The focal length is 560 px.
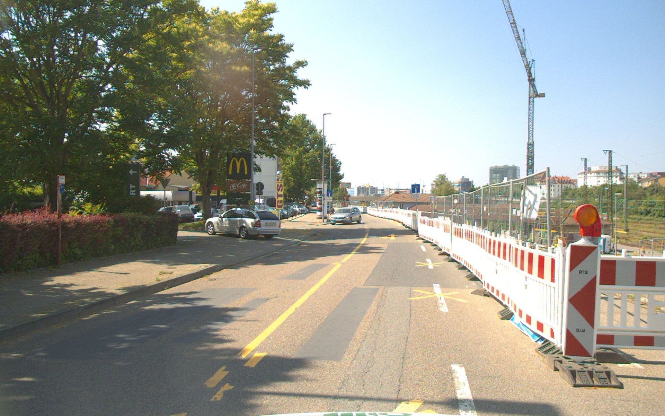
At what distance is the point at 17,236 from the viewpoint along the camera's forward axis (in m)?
11.5

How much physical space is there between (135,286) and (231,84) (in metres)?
23.6

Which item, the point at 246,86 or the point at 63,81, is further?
the point at 246,86

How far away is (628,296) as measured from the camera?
10.1 metres

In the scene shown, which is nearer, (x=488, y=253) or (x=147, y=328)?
(x=147, y=328)

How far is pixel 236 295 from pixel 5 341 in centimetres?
407

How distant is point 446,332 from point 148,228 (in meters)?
13.4

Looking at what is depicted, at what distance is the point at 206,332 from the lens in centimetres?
711

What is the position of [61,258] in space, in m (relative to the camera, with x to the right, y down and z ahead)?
(-6.51, 1.21, 13.15)

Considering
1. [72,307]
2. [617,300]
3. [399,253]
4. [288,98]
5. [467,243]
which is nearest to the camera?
[72,307]

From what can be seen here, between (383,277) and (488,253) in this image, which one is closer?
(488,253)

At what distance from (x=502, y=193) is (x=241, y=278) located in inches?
237

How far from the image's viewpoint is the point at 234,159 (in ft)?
112

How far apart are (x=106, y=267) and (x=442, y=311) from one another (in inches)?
351

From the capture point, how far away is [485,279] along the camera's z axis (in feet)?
35.1

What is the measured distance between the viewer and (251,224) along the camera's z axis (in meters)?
26.3

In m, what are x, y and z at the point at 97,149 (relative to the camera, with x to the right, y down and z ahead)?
(-8.29, -1.80, 19.29)

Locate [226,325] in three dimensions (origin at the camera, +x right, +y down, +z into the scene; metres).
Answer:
(-1.49, 1.54, 7.47)

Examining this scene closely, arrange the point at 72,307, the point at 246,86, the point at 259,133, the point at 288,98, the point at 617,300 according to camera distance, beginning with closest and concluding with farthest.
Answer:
the point at 72,307 → the point at 617,300 → the point at 246,86 → the point at 259,133 → the point at 288,98

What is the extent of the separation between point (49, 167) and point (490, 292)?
55.3 feet

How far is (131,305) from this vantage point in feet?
30.8

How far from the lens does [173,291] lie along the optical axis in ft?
35.8

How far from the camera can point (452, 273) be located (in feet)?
43.1
